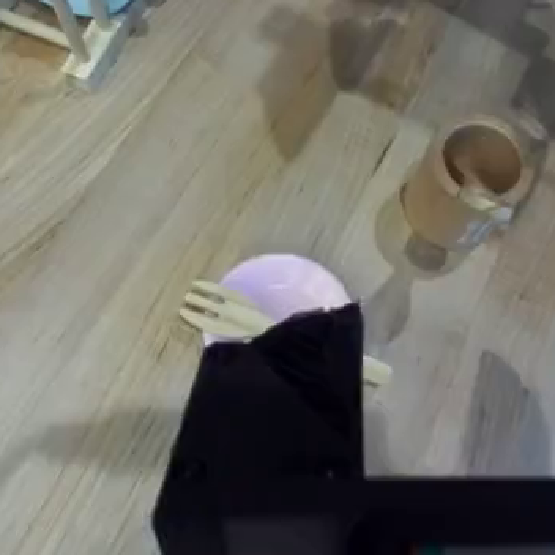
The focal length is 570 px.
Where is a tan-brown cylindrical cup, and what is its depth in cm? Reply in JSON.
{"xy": [443, 213], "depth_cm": 31.7}
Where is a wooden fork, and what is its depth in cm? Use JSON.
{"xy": [219, 311], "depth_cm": 29.1}
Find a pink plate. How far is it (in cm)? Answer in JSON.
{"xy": [283, 279], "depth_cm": 31.7}
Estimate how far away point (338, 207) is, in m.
0.34
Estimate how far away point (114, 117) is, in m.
0.34
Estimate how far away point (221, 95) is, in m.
0.35
